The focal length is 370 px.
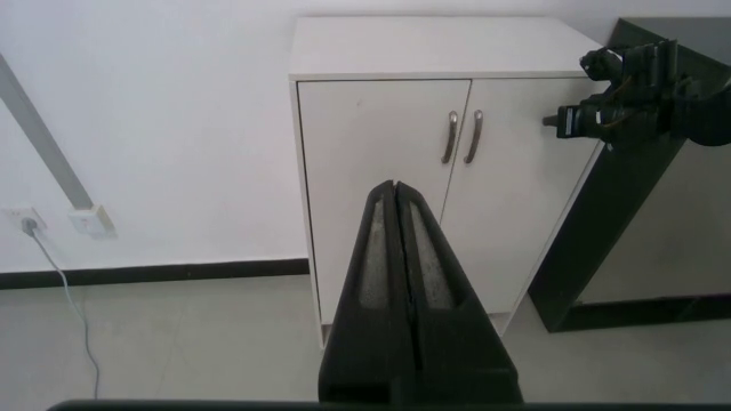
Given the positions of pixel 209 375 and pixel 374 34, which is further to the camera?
pixel 209 375

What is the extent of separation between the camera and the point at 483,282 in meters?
0.835

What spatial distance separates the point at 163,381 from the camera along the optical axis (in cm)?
92.2

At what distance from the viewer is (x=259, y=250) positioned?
3.541 feet

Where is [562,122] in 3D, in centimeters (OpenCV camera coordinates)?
(26.0, -11.5, 48.8)

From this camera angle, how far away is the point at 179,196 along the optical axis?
0.920 metres

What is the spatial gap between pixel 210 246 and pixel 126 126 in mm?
388

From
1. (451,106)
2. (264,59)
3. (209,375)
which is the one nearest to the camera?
(451,106)

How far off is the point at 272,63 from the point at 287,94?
68 mm

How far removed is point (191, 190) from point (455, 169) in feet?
2.113

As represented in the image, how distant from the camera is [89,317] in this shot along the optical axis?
103.3 cm

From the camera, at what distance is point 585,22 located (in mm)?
740

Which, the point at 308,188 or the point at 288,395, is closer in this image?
the point at 308,188

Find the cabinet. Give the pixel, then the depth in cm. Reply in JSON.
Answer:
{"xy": [377, 136], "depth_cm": 54.2}

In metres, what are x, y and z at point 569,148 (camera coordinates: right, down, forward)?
(0.330, -0.099, 0.600)

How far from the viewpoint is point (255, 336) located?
101.1 cm

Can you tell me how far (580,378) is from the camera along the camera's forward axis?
0.979 m

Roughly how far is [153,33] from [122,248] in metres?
0.613
